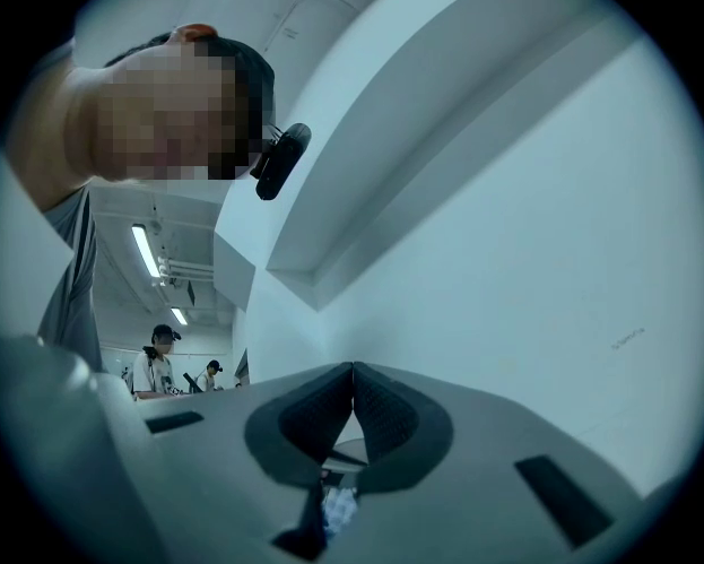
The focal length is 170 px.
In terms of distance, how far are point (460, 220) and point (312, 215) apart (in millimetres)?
305

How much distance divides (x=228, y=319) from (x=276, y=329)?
461.2 cm

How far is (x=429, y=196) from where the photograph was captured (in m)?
0.265

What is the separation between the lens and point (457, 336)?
0.216 metres

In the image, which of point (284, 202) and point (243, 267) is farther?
point (243, 267)

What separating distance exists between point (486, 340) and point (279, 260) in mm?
515

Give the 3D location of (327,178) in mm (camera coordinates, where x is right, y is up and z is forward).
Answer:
(-49, 204, 306)

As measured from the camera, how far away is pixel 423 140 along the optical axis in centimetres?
26.9

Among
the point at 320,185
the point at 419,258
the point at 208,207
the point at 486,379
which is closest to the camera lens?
the point at 486,379

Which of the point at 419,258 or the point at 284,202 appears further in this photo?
the point at 284,202

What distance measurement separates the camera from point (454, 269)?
0.229 metres

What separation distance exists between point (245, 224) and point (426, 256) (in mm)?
591

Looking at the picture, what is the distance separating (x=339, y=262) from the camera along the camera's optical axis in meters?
0.463

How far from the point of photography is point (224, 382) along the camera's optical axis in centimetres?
329.5

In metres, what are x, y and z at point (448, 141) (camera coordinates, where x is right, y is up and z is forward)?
(0.170, 0.251, 0.231)

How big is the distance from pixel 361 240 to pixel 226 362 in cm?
502.6

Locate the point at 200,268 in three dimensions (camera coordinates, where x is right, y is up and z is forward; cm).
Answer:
(-209.6, 19.3, 193.3)

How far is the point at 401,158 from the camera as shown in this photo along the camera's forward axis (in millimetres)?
302

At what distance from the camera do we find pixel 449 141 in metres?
0.230

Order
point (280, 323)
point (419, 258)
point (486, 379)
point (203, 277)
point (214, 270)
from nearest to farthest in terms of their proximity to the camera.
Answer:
point (486, 379) < point (419, 258) < point (280, 323) < point (214, 270) < point (203, 277)

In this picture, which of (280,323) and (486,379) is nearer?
(486,379)

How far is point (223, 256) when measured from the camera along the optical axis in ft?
1.716

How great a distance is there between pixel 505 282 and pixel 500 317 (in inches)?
1.77
